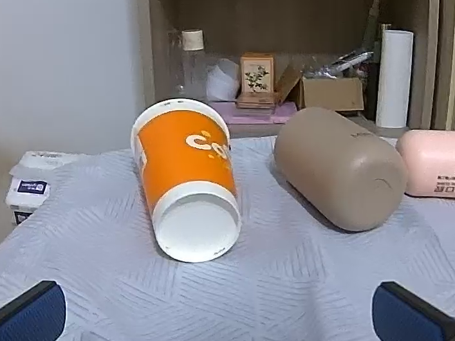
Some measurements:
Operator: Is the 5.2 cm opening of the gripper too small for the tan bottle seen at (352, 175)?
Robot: yep
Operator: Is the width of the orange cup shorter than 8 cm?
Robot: yep
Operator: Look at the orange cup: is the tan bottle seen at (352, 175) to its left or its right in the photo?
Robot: right
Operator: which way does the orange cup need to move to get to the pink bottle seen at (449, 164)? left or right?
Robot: right
